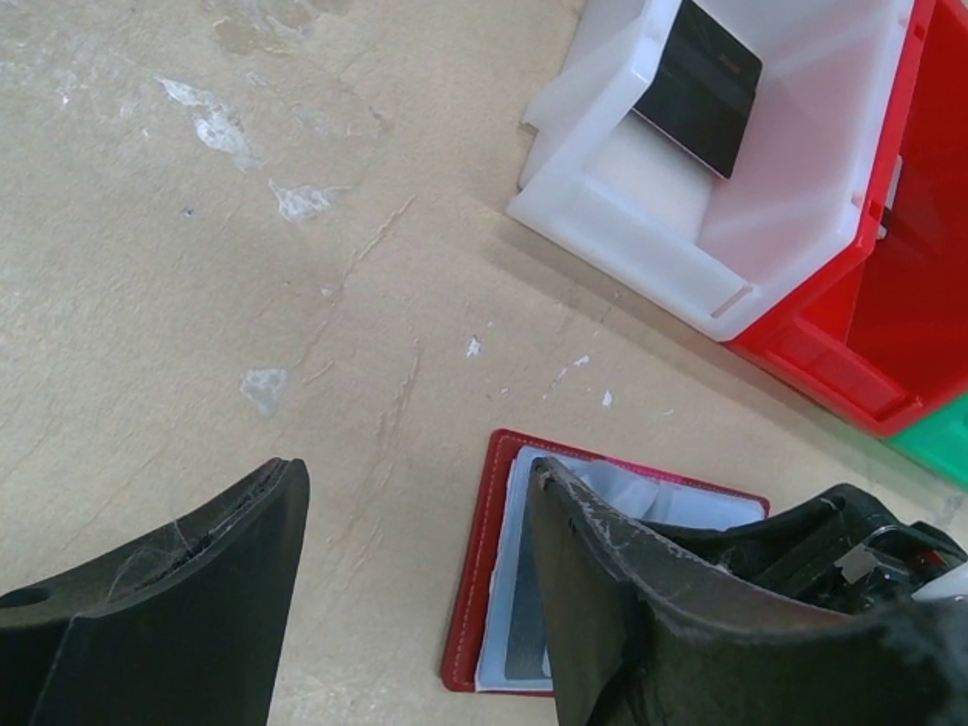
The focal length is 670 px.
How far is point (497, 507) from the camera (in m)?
0.27
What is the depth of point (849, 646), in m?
0.04
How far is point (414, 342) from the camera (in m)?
0.26
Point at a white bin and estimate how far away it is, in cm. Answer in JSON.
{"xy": [774, 217], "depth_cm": 28.5}
